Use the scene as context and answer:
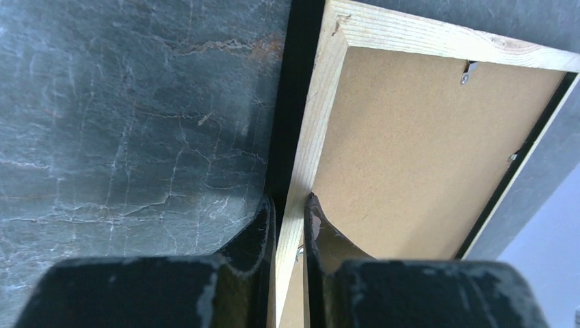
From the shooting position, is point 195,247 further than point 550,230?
No

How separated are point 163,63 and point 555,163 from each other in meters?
0.676

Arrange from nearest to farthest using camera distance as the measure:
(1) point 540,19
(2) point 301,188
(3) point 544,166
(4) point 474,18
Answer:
(2) point 301,188 → (4) point 474,18 → (1) point 540,19 → (3) point 544,166

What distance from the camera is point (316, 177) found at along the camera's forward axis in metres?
0.161

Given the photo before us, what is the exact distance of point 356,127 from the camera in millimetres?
158

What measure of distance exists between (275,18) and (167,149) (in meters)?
0.065

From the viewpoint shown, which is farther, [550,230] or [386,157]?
[550,230]

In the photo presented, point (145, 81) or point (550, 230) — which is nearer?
point (145, 81)

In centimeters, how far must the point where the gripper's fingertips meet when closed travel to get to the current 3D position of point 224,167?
3.8

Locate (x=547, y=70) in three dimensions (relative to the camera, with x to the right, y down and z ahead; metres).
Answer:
(0.229, -0.085, 0.265)

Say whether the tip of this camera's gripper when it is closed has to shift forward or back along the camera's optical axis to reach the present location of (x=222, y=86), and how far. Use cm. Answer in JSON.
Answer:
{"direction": "back", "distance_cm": 3.6}

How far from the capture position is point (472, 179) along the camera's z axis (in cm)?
30.0

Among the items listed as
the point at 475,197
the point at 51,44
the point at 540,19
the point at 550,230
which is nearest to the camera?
the point at 51,44

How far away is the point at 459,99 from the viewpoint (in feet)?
0.675

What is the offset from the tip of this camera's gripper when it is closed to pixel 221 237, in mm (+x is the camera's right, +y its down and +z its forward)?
(-36, 19, 4)

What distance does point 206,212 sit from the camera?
13.9 cm

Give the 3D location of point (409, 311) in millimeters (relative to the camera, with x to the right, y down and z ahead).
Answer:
(12, 16, 31)

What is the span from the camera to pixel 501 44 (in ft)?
0.610

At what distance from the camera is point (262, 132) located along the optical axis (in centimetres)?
13.5

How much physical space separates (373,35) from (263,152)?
69mm

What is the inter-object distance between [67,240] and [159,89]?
67 millimetres

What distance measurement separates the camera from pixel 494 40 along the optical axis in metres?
0.179

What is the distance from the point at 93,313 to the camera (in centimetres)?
3.1

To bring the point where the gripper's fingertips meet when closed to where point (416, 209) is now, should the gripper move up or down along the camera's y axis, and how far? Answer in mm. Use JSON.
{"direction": "down", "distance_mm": 21}

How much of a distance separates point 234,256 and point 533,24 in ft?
0.924

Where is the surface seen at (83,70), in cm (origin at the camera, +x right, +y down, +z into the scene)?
(-6.3, -2.8, 8.7)
